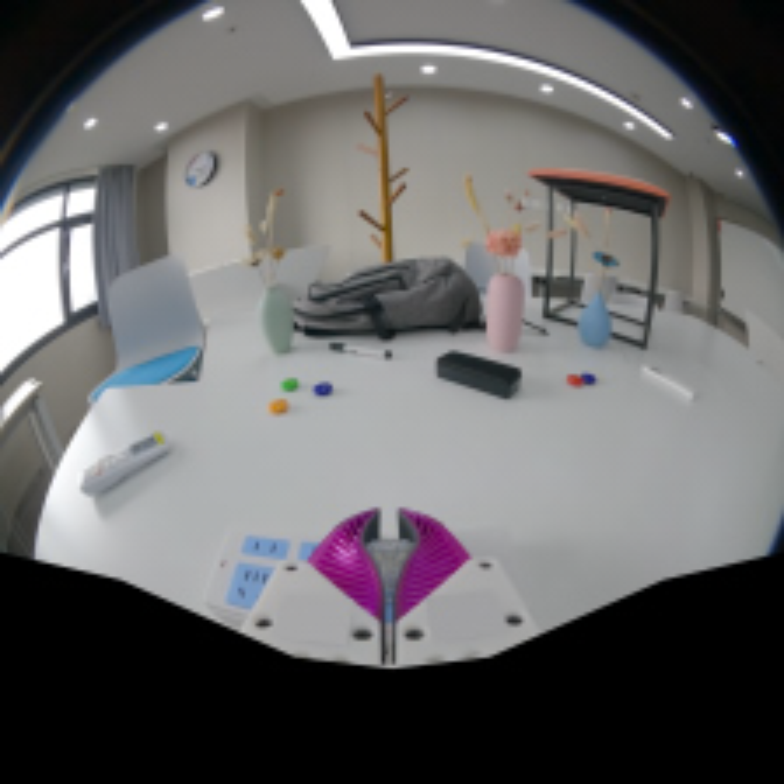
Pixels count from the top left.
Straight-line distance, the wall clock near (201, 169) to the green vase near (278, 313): 260.7 centimetres.
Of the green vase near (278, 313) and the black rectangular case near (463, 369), the black rectangular case is less tall.
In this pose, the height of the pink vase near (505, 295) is 15.3 centimetres.
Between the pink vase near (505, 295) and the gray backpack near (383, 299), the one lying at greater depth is the gray backpack.
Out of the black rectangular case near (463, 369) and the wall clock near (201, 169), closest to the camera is the black rectangular case.
